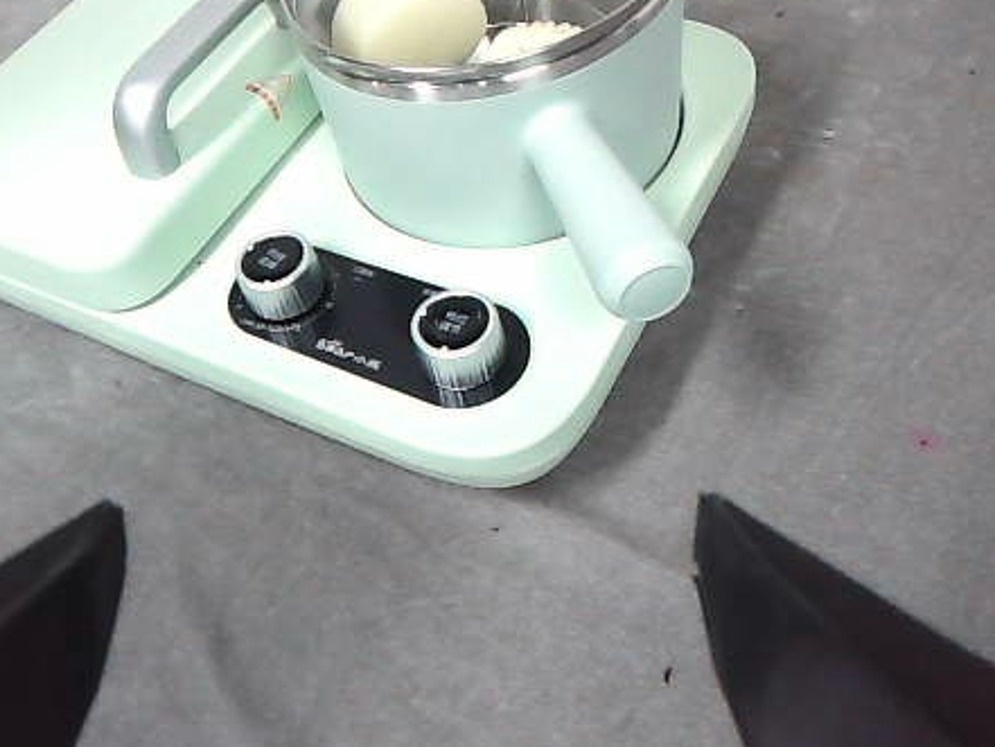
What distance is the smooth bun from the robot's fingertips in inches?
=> 13.0 inches.
